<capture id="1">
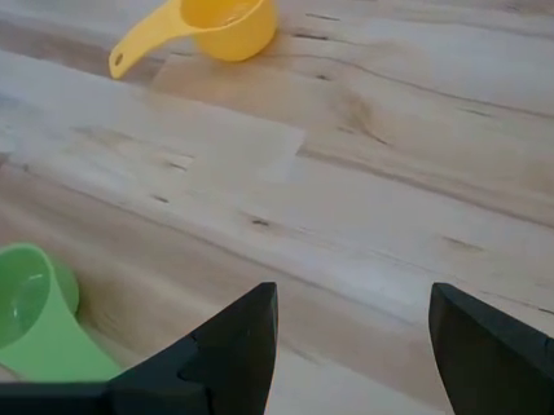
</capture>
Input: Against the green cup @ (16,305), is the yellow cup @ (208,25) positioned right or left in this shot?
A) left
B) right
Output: B) right
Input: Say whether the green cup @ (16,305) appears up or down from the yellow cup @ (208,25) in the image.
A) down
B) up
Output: A) down
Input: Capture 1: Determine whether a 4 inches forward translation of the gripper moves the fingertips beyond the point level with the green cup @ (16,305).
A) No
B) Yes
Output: A) No
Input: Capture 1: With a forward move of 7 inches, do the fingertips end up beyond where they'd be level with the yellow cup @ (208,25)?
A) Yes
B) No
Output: B) No
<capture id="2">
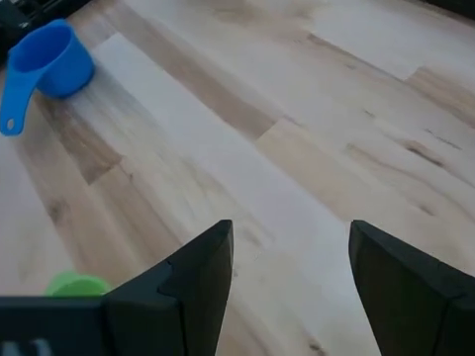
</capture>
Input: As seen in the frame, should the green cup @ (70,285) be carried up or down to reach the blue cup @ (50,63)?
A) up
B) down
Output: A) up
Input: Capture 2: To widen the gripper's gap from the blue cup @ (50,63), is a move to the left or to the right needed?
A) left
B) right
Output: B) right
